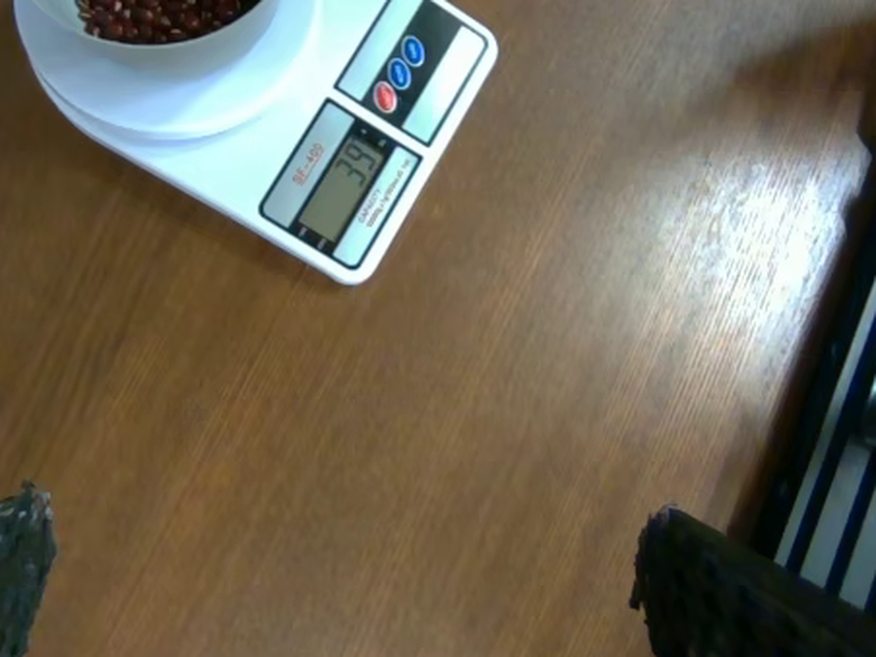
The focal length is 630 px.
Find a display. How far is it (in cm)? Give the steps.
Position in the image: (351, 171)
Edges: (316, 231), (367, 146)
Size in pixels = sqrt((367 - 316)**2 + (231 - 146)**2) = 99 px
Real size ~ 5.0 cm
Distance from the camera = focal length * real size / size in pixels = 630 * 5.0 / 99 = 31.8 cm
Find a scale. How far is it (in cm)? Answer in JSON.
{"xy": [297, 128], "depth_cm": 30.4}
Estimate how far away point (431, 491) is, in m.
0.305
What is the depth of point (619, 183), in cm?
33.3
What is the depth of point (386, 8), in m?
0.316
